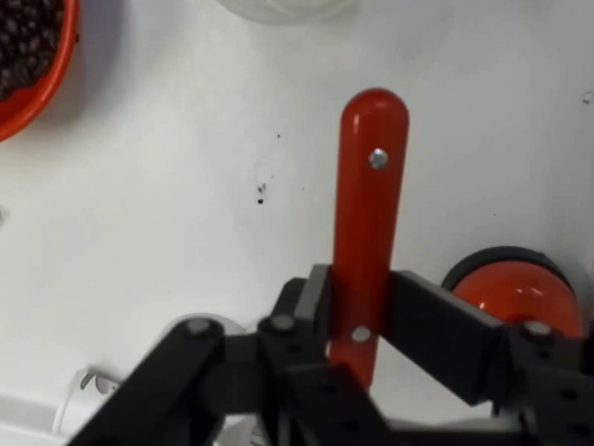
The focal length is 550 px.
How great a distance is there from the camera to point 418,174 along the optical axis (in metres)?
0.309

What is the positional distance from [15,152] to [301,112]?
0.606ft

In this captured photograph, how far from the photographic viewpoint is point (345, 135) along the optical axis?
144 mm

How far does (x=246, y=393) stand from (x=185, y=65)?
0.235m

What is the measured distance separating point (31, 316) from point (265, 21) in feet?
0.850

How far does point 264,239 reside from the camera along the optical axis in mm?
333

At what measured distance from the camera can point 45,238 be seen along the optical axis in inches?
13.92

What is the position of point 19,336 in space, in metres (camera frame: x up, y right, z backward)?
(-0.083, -0.202, -0.382)

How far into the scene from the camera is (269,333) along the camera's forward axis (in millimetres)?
120

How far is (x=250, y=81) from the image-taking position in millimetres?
305

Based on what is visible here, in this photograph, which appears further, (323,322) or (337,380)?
(323,322)

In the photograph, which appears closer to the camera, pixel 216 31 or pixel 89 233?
pixel 216 31

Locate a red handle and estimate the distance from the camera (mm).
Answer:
[373, 193], 146 mm

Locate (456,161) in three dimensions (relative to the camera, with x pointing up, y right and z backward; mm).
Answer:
(33, 86, -305)

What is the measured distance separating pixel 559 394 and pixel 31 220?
0.338 meters

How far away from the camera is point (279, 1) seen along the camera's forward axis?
0.287 meters

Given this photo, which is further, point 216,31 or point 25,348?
point 25,348

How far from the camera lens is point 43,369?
38.9 cm
